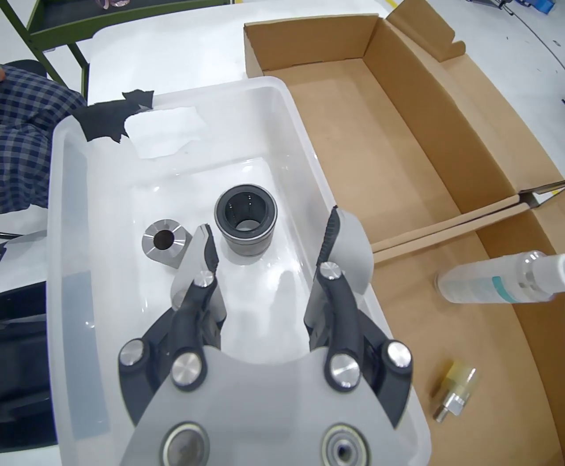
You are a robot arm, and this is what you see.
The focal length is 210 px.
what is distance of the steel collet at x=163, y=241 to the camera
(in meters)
The camera is 0.189m from the steel collet at x=163, y=241.
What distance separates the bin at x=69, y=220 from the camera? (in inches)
Looks like 5.8in.
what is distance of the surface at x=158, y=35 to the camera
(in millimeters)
I'd say 352mm.
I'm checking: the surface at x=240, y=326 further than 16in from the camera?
No.
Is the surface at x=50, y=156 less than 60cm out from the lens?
Yes.
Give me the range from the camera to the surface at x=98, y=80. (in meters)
I'd say 0.312m.
